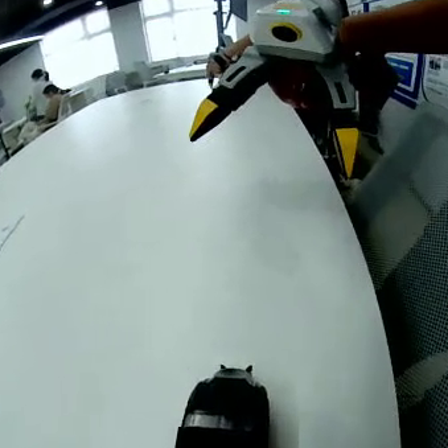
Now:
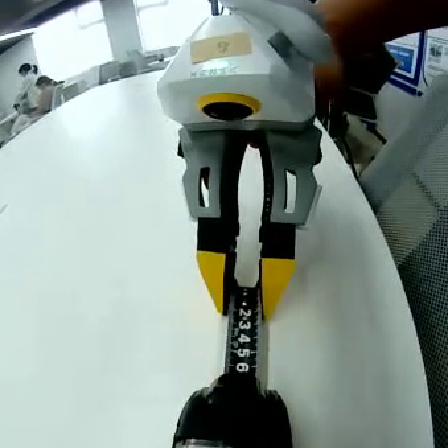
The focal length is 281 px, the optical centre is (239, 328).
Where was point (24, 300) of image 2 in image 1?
[48, 305]
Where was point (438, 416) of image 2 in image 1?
[412, 411]
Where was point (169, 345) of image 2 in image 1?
[181, 346]
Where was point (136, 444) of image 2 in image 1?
[152, 427]
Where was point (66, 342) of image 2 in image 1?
[90, 343]
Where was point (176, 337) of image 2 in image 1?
[186, 340]
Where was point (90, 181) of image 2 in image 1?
[105, 198]
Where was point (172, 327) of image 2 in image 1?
[183, 331]
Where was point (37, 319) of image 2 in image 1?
[62, 322]
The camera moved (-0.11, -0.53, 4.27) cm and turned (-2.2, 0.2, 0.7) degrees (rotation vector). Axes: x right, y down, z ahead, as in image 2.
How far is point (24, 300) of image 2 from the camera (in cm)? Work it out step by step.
Match in image 1: (48, 305)
Lens distortion: too large to triangulate
Depth by eye ~ 23.2 cm
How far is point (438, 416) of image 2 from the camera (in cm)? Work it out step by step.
Match in image 1: (412, 411)
Lens distortion: too large to triangulate
Depth by eye ~ 18.1 cm
